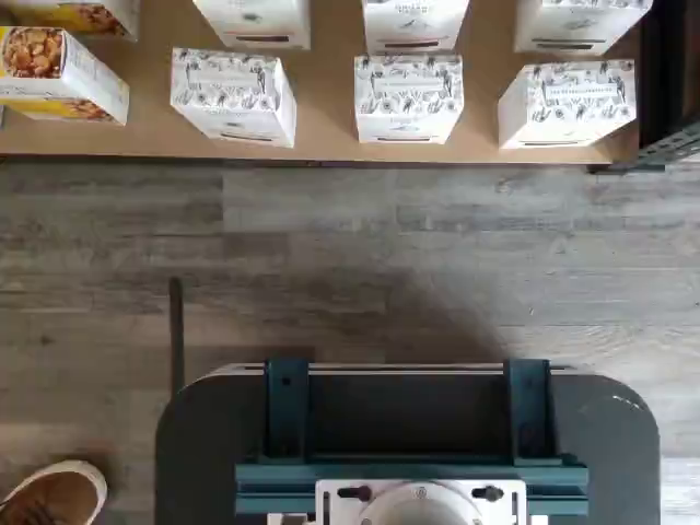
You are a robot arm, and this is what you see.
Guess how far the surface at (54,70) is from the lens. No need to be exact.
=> 29 inches.
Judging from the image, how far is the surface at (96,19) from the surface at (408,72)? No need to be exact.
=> 17 inches.
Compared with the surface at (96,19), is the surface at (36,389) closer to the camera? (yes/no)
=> No.
